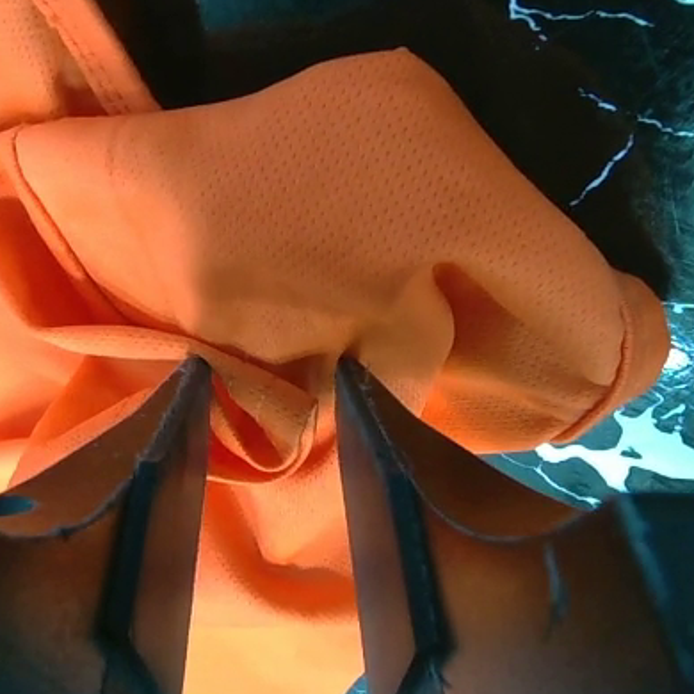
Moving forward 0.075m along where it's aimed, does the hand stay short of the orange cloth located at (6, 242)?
no

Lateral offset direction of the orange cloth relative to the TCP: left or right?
left

